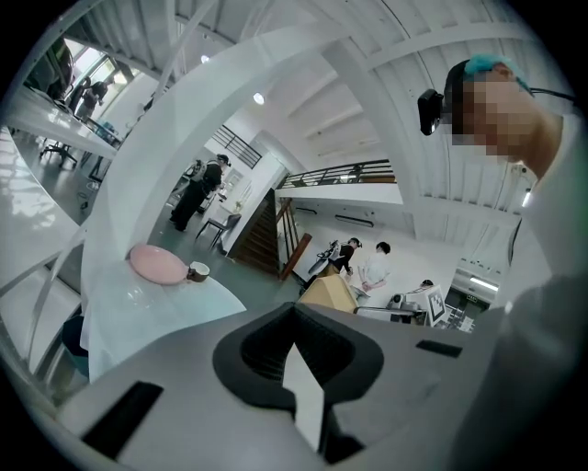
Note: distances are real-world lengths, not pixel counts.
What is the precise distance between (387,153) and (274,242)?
326.3 centimetres

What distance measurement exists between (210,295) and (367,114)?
195.9 centimetres

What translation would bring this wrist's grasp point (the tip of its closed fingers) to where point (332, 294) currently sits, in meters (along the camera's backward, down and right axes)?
(-0.111, 0.048, 0.059)

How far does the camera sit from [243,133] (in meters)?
4.864

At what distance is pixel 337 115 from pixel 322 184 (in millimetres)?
2999

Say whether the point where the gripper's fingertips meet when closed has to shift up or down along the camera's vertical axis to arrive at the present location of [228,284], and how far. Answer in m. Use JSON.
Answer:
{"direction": "down", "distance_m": 0.598}

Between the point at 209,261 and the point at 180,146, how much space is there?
187.1 cm

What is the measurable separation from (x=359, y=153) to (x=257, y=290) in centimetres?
612.9

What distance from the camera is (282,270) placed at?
10.670 feet

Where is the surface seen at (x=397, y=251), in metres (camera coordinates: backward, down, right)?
(-2.623, 0.361, 2.287)

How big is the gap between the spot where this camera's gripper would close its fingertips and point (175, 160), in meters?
0.617

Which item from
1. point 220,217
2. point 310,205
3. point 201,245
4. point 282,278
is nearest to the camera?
point 201,245

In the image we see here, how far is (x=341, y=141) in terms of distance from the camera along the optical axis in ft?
16.819

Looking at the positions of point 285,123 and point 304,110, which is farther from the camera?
point 285,123

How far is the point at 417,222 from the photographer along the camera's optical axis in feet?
6.671

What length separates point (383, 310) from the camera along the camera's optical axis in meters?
0.194

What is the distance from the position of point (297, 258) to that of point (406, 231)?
2.621m

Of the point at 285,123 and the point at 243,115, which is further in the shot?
the point at 285,123

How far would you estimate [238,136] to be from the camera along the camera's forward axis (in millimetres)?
4773

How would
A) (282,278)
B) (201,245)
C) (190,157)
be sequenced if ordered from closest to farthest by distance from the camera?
(190,157), (201,245), (282,278)

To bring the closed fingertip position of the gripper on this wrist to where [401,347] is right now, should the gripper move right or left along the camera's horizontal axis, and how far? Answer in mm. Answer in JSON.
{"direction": "right", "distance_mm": 46}

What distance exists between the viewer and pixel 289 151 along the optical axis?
19.494 feet

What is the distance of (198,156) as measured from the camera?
4.668 meters

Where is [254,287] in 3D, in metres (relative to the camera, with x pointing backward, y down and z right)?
(-2.083, 0.829, -0.601)

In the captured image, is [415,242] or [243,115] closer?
[415,242]

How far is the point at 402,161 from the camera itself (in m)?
1.299

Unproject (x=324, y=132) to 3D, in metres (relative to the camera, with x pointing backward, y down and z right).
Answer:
(-5.112, -4.445, 1.370)
